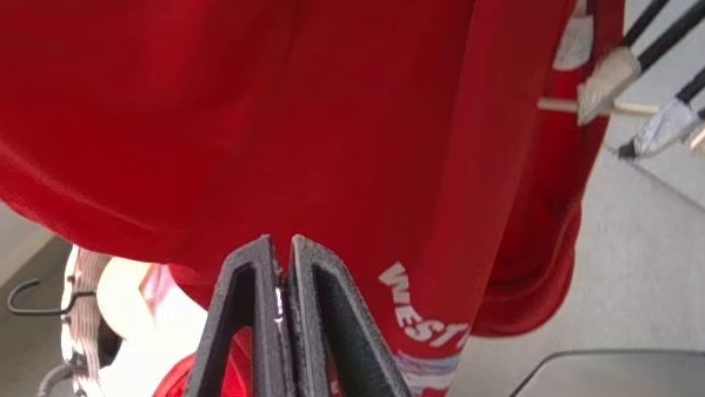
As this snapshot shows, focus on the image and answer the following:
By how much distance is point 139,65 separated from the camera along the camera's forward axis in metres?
0.248

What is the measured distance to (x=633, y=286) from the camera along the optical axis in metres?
1.084

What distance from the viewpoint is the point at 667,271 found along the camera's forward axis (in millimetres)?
1093

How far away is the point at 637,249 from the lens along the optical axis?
1.105 m

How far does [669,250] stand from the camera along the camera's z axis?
1.106 meters

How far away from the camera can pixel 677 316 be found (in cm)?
106.8

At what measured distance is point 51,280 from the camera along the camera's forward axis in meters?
1.086
